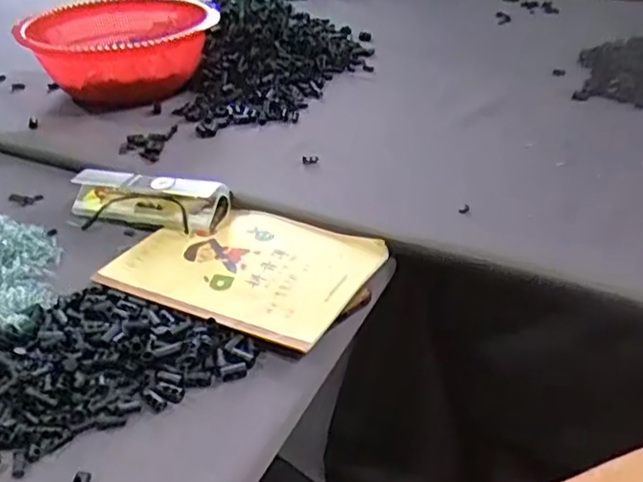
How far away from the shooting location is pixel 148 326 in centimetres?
48.4

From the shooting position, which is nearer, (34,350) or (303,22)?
(34,350)

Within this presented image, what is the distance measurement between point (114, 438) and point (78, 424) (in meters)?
0.026

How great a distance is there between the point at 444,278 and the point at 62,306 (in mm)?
315

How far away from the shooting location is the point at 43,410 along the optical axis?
422mm

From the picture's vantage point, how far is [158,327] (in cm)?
48.3

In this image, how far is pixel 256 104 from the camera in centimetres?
79.5

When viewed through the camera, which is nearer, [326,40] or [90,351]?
[90,351]

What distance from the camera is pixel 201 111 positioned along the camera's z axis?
0.799m

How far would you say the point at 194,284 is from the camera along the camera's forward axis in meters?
0.523

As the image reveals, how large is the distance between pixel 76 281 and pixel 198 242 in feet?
0.353

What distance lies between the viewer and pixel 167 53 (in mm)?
807

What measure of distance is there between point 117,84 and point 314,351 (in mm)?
487

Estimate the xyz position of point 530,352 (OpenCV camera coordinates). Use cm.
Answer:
(18.6, 9.9, 55.5)

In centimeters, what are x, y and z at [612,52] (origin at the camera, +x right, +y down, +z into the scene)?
(42.8, -27.7, 92.1)

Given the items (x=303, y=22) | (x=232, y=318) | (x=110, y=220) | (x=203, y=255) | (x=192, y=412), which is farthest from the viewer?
(x=303, y=22)

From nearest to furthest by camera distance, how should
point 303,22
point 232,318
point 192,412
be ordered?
point 192,412 → point 232,318 → point 303,22

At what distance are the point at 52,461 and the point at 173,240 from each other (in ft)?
0.762

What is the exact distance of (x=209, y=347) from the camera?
46.1cm

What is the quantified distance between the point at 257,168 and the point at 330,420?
30.7cm

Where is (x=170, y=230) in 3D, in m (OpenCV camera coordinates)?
(-0.140, -0.010, 0.596)

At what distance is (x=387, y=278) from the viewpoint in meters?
0.553
